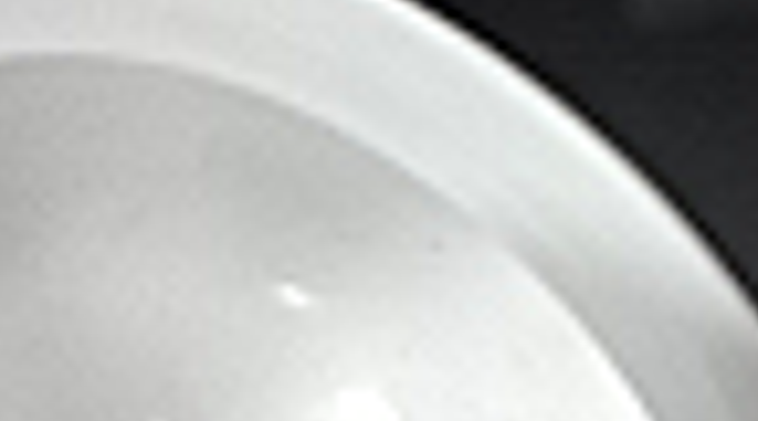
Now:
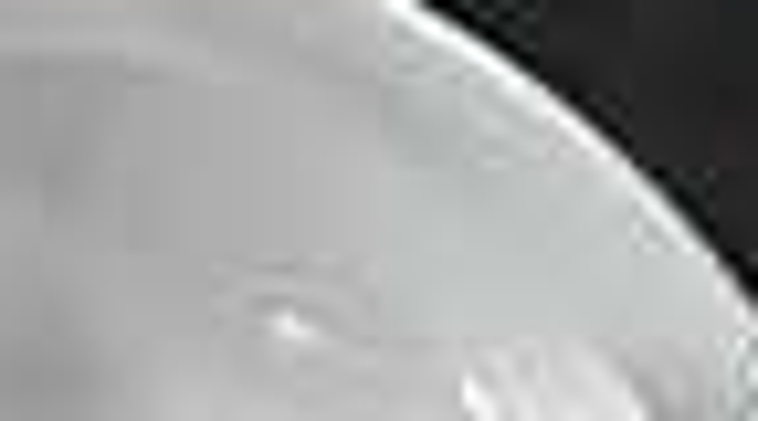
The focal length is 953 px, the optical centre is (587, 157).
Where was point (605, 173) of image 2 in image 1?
on the gripper
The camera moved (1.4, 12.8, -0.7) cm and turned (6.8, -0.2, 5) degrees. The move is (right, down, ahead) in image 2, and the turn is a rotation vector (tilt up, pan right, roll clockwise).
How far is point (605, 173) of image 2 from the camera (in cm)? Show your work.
Match in image 1: it moves with the camera, so can't triangulate
Estimated depth ≈ 11.1 cm
